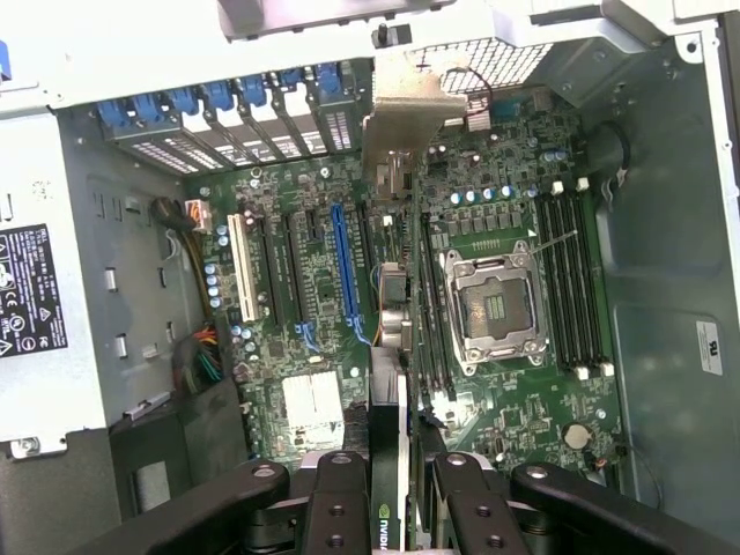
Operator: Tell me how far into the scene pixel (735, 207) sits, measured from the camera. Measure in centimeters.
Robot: Maybe 22.0 cm.
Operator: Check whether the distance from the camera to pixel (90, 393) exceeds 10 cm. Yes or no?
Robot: yes
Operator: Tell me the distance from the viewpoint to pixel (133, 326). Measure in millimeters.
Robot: It's 273 mm away.
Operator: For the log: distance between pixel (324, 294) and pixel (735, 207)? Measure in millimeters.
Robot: Straight line: 269 mm.
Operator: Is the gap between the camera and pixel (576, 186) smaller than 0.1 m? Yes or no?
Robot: no
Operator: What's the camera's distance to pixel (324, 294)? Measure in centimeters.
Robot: Close to 37.3 cm.
